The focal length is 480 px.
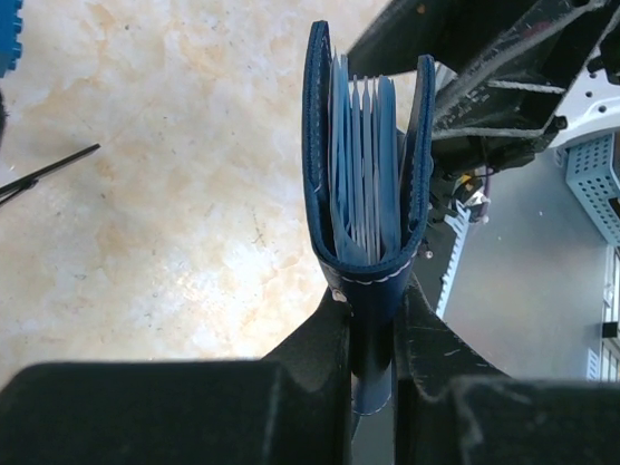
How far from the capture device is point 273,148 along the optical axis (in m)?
0.42

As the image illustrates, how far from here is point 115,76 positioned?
35.3 centimetres

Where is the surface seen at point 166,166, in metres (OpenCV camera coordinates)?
(-0.102, -0.048, 0.363)

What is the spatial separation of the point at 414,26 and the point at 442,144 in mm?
328

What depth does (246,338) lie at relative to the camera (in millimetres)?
373

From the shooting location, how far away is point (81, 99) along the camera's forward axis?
1.105ft

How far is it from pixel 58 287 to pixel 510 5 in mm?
293

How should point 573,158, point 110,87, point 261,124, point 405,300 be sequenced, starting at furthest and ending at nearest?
point 573,158 → point 261,124 → point 110,87 → point 405,300

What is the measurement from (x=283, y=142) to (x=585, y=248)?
2.060ft

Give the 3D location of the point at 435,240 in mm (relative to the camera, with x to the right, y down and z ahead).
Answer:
(141, 9, 528)

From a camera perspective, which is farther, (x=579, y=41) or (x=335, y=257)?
(x=579, y=41)

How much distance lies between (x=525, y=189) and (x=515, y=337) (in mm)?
233

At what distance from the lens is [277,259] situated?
1.326ft

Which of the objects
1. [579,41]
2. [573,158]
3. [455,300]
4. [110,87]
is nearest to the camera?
[579,41]

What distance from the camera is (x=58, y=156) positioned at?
1.053ft

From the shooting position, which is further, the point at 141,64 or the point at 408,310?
the point at 141,64

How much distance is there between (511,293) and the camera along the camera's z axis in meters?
0.61

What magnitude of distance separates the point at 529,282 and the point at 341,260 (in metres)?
0.63

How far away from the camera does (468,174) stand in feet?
1.90

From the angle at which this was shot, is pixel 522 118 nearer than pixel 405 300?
No

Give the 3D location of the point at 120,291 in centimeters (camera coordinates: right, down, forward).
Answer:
(-11.9, 3.7, 32.7)

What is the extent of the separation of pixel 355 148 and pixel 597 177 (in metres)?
0.79

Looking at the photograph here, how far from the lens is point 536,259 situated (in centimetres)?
67.1
